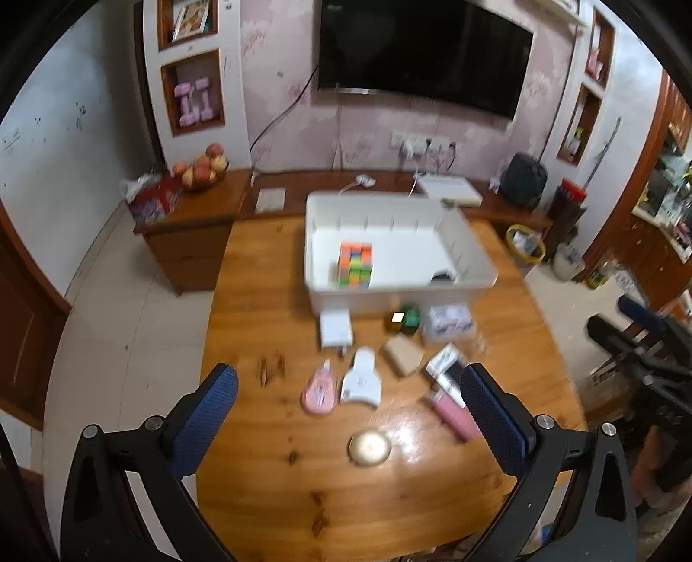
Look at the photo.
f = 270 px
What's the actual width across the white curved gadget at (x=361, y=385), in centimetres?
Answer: 4.7
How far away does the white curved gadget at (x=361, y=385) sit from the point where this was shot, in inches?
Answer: 13.3
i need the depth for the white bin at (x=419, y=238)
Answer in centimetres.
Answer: 56.2
